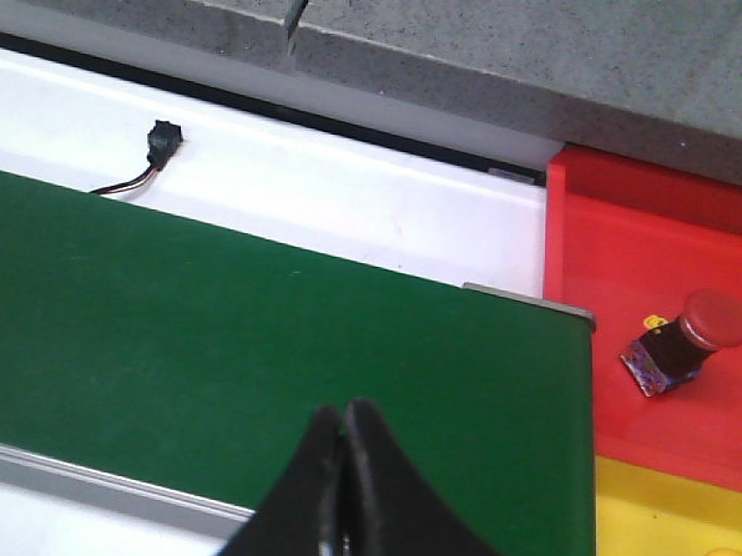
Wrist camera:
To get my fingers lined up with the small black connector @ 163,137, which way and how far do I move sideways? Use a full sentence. The TCP must translate sideways to align with the small black connector @ 163,137, by 13.9 centimeters to the left.
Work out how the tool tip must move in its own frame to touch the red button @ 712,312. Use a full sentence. Move the gripper 20.9 centimeters to the right, 6.8 centimeters down and 23.0 centimeters forward.
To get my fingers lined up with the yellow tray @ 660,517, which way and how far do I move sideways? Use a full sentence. The TCP must translate sideways to align with the yellow tray @ 660,517, by 18.2 centimeters to the right.
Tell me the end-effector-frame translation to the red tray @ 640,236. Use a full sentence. The gripper should go 23.1 centimeters to the right, 6.4 centimeters down and 37.3 centimeters forward.
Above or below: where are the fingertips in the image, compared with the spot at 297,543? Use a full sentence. In the image, the fingertips are above the spot at 297,543.
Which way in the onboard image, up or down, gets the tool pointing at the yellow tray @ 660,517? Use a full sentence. To be aimed dead at the yellow tray @ 660,517, I should move in my camera view down.
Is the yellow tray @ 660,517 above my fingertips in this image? No.
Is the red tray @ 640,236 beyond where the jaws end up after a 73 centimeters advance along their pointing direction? No.
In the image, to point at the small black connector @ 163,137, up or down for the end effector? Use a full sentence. In my own camera frame, to point at the small black connector @ 163,137 I have to go up.
